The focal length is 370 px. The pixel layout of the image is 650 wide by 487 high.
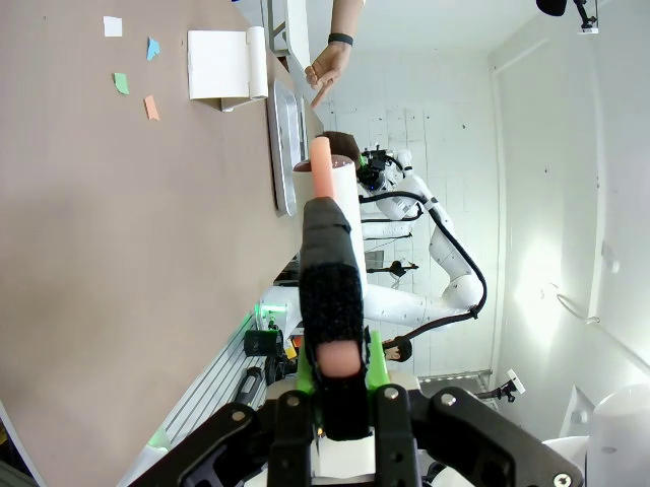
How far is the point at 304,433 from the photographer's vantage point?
0.293 ft

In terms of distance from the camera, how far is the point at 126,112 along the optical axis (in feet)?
0.965

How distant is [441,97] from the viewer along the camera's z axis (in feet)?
12.677

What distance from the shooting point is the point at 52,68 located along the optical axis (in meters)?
0.188

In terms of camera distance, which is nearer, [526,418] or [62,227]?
[62,227]

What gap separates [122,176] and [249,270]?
15.11 inches

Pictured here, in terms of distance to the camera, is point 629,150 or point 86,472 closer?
point 86,472

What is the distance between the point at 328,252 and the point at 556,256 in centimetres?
330.7

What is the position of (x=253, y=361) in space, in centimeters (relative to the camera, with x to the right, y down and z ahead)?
(-24.1, 30.3, 107.6)

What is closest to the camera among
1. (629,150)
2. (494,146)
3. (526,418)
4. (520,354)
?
(629,150)

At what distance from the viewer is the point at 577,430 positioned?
2268mm

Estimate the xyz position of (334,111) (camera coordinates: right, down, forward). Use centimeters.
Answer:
(2.8, -180.6, 411.3)

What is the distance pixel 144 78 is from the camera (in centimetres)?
31.8

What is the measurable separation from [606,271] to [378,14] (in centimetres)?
293.8

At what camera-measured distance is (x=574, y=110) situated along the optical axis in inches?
86.84

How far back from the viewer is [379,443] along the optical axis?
0.267 ft

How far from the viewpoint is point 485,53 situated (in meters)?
3.528

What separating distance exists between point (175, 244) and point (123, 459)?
24.3 centimetres

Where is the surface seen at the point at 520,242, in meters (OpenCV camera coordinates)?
(2.000, -0.210, 3.549)

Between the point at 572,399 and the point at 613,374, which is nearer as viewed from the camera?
the point at 613,374

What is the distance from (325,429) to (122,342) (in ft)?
0.842

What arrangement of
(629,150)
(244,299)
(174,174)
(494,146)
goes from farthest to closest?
(494,146) → (629,150) → (244,299) → (174,174)

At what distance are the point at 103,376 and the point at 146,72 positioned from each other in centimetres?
30.6
